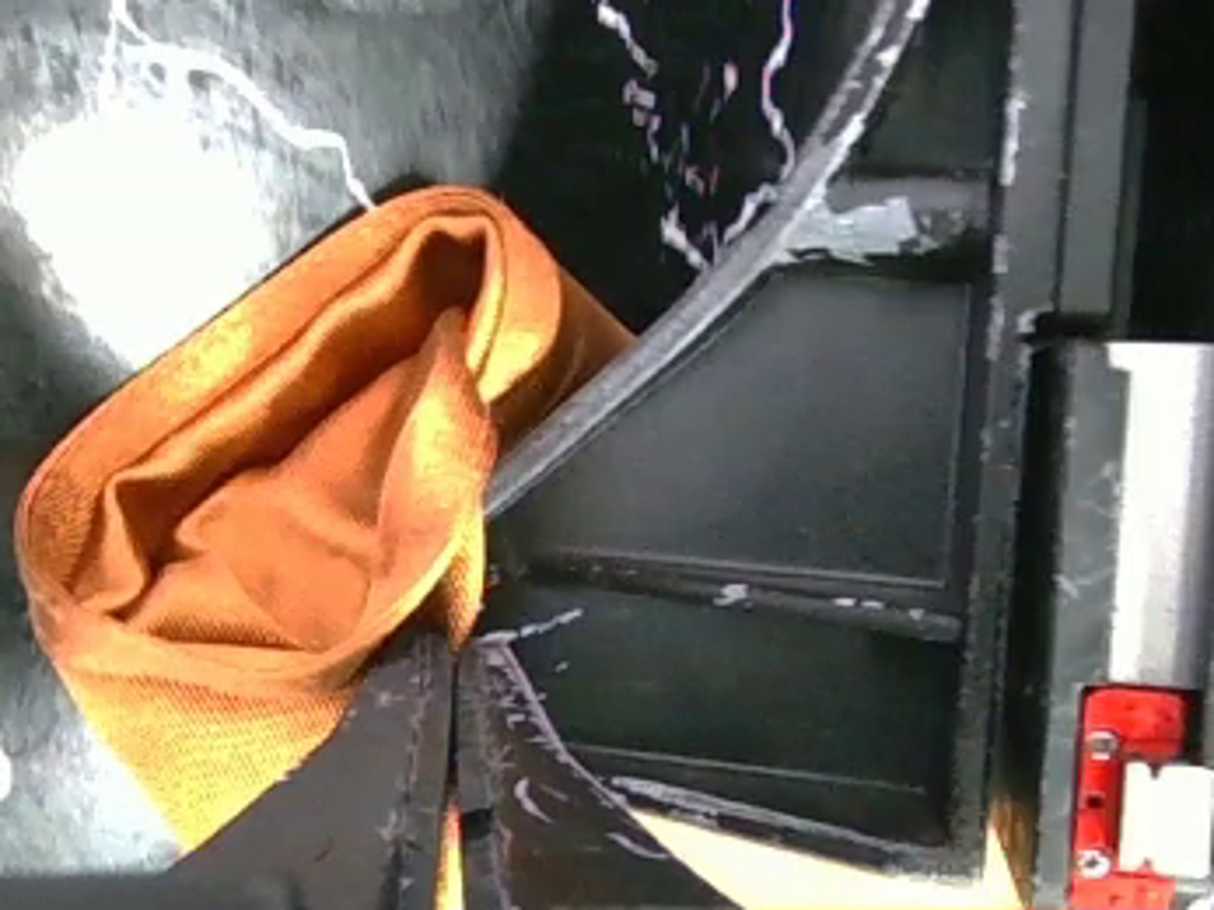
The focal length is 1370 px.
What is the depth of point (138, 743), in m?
0.149
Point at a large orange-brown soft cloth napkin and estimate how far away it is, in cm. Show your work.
Position in the image: (260, 505)
Opposite edges: (72, 684), (578, 292)
Apparent size = √((578 - 72)² + (684 - 292)²) = 640 px
Actual size ≈ 7.2 cm
Distance from the camera = focal length × actual size / apparent size = 1370 × 7.2 / 640 = 15.4 cm
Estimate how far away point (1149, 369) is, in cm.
11.0
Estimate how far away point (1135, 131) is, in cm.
12.9
